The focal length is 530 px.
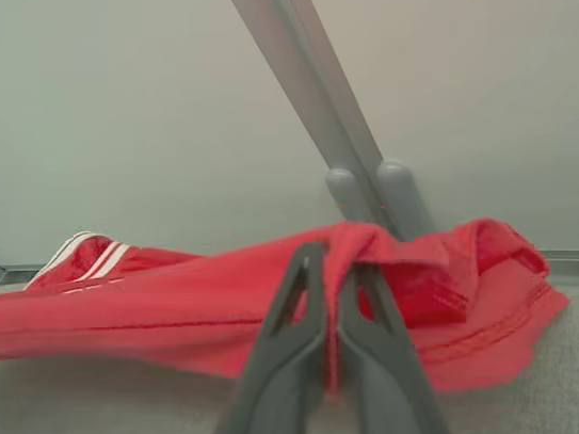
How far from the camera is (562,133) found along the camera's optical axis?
47.3cm

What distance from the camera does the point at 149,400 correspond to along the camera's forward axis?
33.4 cm

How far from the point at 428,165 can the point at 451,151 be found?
3.4 cm

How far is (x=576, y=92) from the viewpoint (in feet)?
1.436

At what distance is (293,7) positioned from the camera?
0.479 meters

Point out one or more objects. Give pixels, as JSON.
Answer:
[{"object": "garment", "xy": [141, 318]}]

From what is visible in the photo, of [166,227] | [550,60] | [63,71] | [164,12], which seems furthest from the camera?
[166,227]

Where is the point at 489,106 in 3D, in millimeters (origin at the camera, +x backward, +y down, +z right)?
(-480, -103, 186)

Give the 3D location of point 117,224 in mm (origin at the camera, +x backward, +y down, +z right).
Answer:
(-886, 12, -284)

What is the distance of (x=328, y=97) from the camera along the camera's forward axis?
54.2 centimetres

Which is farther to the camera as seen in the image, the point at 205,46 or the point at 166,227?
the point at 166,227

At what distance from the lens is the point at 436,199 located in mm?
597

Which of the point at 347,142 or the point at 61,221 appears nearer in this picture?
the point at 347,142

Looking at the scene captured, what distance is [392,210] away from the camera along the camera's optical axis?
2.057ft

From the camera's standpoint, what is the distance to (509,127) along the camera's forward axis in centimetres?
48.9

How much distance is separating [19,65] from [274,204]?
0.365 metres

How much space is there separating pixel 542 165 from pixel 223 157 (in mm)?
371

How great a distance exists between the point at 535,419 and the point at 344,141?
397 mm
